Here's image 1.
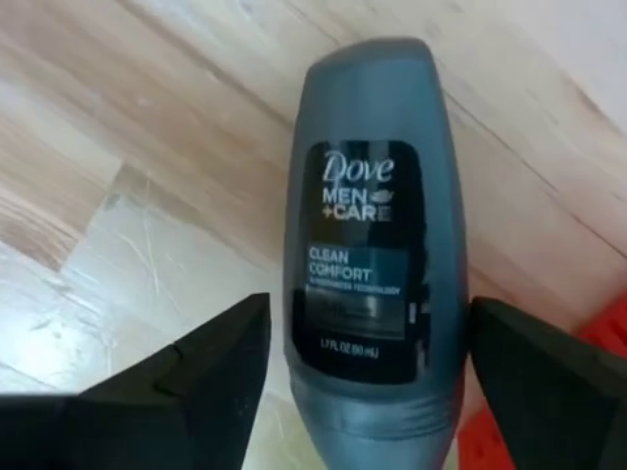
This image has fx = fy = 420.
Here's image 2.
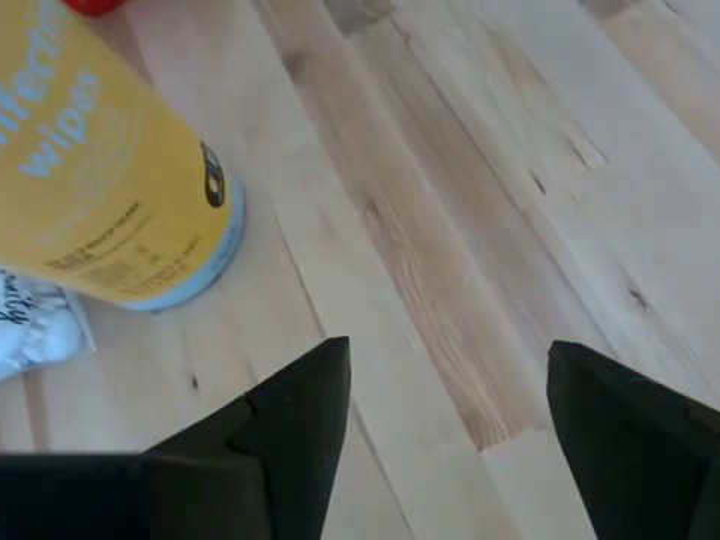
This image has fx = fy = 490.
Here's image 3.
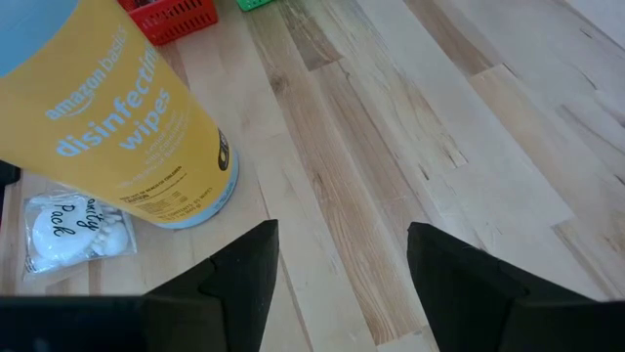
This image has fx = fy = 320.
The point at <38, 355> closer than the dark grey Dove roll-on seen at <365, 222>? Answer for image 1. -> no
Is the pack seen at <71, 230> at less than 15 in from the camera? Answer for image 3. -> yes
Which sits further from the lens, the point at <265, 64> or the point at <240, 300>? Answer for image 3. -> the point at <265, 64>
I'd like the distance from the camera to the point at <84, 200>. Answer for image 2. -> 7.8 in
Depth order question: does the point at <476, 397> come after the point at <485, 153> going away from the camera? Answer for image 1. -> yes
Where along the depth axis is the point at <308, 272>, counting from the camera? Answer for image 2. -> 10.8 in
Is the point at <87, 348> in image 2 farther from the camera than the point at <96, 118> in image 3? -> yes
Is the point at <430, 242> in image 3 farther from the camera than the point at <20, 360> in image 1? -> no
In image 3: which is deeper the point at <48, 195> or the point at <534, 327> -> the point at <48, 195>
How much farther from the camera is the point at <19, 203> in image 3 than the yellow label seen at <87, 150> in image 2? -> 5.9 in
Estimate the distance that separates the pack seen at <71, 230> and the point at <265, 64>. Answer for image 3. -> 9.8 in
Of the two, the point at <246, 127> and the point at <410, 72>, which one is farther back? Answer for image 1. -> the point at <246, 127>
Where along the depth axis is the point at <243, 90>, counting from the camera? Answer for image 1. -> 4.2 in
